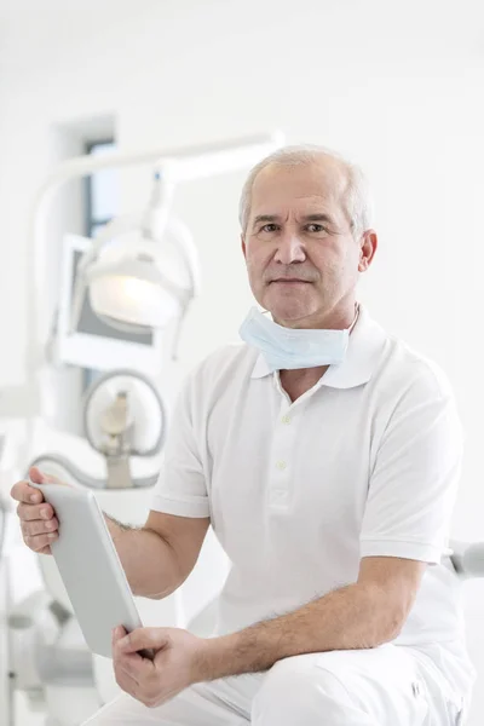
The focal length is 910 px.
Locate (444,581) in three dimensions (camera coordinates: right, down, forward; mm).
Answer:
(331, 356, 1486)

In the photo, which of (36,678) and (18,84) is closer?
(36,678)

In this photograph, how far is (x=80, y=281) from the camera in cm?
242

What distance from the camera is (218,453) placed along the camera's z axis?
1.56m

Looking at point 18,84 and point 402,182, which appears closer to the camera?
point 402,182

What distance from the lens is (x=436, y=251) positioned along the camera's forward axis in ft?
9.84

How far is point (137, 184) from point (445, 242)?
4.53ft

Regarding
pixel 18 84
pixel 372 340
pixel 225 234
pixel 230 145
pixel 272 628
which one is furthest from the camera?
pixel 18 84

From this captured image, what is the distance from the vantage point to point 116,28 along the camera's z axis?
3.85 metres

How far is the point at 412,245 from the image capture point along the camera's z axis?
305cm

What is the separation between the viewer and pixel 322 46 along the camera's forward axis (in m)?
3.36

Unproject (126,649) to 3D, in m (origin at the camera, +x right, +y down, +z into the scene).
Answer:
(-0.15, 0.36, 1.16)

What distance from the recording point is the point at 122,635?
120cm

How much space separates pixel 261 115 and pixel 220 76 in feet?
0.91

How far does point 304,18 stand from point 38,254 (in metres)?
1.53

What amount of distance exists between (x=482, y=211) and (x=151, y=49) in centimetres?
164

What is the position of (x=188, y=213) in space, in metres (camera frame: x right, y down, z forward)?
(-0.21, -0.59, 3.59)

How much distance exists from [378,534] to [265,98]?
8.19 feet

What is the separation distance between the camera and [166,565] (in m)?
1.52

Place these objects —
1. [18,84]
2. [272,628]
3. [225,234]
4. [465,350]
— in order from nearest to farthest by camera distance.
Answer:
[272,628] < [465,350] < [225,234] < [18,84]

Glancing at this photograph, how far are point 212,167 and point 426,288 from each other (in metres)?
0.92

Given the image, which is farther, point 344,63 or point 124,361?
point 344,63

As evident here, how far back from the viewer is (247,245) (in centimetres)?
154
